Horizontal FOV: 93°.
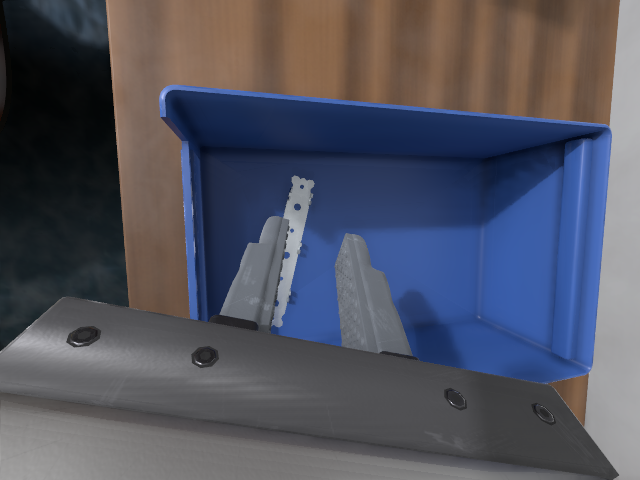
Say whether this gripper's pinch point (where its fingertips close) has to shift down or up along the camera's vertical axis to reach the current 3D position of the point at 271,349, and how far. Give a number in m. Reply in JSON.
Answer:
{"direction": "down", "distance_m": 0.020}

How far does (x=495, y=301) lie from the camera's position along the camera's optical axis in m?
0.25

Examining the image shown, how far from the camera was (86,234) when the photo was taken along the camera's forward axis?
57.8cm

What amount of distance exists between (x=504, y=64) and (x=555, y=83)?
59mm

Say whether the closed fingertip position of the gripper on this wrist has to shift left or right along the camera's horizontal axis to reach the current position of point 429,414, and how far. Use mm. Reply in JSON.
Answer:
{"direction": "right", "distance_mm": 24}

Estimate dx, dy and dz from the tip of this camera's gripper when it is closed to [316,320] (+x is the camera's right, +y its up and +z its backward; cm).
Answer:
(0.1, -5.9, -7.4)

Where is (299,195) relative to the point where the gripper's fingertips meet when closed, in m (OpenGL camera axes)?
(-0.011, 0.033, -0.061)

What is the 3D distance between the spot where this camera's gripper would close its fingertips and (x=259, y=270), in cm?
5.3

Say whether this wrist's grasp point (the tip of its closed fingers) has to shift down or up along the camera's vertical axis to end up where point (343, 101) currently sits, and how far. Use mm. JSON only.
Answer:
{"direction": "up", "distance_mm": 60}

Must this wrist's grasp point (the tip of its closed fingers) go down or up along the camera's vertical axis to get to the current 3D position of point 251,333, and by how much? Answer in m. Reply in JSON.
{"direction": "down", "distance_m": 0.018}

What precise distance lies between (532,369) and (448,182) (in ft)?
0.47

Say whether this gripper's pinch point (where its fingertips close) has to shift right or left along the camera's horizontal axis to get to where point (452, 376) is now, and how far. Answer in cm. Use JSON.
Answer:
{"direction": "right", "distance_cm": 3.3}

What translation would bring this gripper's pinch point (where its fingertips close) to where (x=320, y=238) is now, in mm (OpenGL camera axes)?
(4, 3, -69)

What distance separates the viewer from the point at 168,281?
200 mm

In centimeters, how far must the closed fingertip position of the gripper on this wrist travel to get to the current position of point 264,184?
7.5

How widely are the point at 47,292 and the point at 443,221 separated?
699mm

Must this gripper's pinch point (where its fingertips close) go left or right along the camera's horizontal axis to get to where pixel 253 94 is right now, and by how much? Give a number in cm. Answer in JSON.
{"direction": "left", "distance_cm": 2.2}

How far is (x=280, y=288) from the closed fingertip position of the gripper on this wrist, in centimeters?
7.6

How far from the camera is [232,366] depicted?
55 millimetres

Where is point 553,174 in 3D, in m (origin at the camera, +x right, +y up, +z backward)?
(0.156, 0.044, -0.203)
